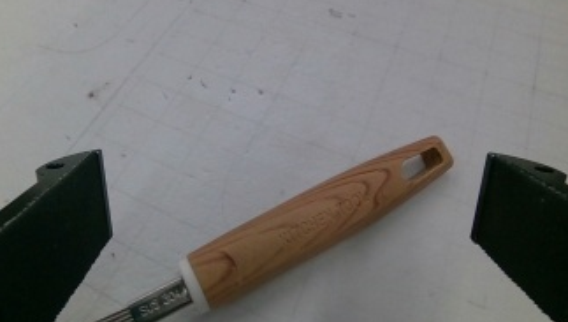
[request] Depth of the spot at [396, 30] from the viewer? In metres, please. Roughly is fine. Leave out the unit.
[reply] 0.23
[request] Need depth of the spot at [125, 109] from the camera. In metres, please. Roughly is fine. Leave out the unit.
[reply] 0.18
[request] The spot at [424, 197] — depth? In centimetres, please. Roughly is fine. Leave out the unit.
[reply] 17
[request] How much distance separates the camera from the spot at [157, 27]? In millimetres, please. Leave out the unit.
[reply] 218
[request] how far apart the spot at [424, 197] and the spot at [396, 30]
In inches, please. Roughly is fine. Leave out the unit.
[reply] 4
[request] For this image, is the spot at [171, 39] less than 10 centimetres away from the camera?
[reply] No
